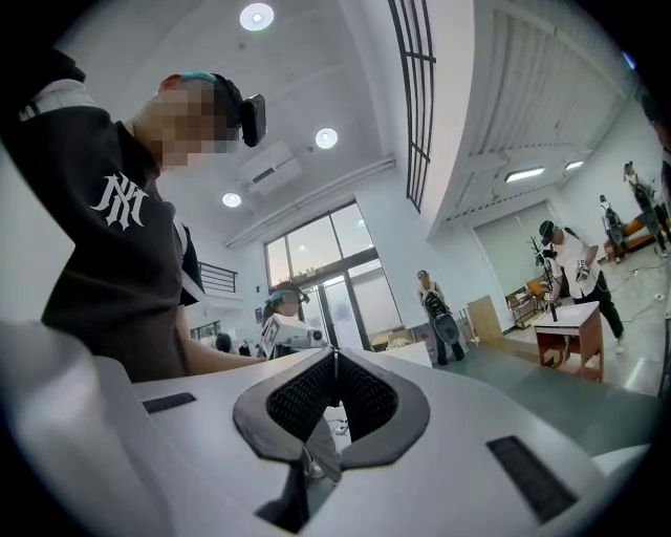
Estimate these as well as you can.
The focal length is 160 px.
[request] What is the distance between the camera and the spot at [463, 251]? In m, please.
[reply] 3.07
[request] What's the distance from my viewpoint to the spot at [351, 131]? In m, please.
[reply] 3.07
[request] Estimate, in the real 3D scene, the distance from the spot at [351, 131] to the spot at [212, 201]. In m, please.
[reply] 4.15
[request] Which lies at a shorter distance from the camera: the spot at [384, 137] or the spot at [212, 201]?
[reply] spot at [384, 137]
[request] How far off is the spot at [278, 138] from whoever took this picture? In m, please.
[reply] 2.90
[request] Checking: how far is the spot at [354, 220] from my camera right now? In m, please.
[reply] 4.17
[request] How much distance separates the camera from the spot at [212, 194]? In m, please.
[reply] 3.48
